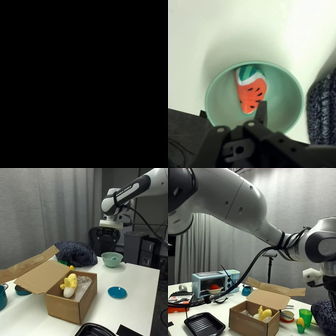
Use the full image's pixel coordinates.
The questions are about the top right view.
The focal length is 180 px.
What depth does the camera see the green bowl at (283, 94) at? 14.0 inches.
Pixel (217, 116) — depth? 13.0 inches.
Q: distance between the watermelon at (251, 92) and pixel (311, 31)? 6.5 inches.
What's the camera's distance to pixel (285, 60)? 14.1 inches.
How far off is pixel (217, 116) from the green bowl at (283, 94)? 5.3 inches.
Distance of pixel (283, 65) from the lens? 14.3 inches.
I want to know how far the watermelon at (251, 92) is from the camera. 12.7 inches.
